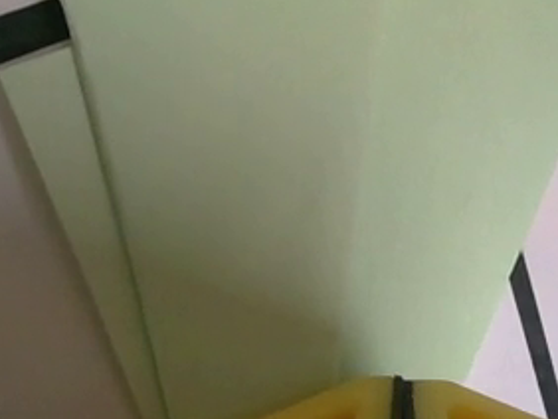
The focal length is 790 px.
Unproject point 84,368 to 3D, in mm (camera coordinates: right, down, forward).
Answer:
(-19, 16, 83)

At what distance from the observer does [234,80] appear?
8.5 cm

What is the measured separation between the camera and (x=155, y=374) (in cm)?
8.7

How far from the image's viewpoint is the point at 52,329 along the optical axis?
8.0cm

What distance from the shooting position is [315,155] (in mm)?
92

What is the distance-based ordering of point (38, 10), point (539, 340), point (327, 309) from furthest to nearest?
point (539, 340), point (327, 309), point (38, 10)

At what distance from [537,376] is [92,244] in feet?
0.239

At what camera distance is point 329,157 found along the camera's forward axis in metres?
0.093

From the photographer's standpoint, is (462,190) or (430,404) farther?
(462,190)

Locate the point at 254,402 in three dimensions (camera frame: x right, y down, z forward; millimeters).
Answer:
(-2, 22, 93)

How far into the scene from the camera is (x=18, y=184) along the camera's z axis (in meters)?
0.076

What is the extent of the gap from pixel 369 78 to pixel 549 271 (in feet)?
0.150

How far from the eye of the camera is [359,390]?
88 mm

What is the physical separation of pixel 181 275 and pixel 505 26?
0.184 ft

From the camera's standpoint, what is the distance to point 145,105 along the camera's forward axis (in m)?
0.081

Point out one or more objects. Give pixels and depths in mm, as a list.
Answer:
- paper (339, 107): 93 mm

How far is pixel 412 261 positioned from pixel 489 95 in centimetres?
2.6
